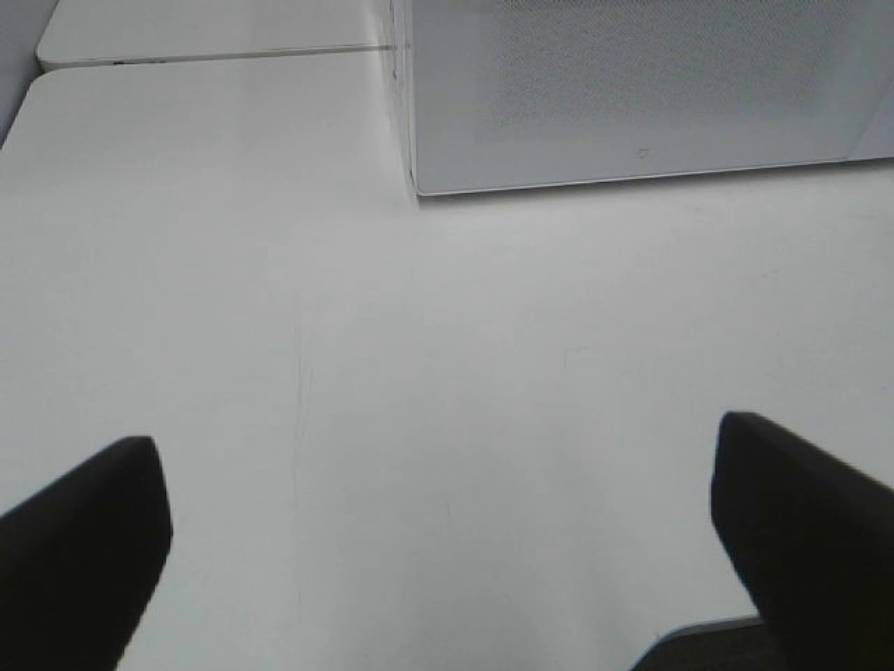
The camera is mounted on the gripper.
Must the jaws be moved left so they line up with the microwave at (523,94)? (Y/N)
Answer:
N.
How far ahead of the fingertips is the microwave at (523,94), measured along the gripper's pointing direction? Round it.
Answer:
40 cm from the fingertips.
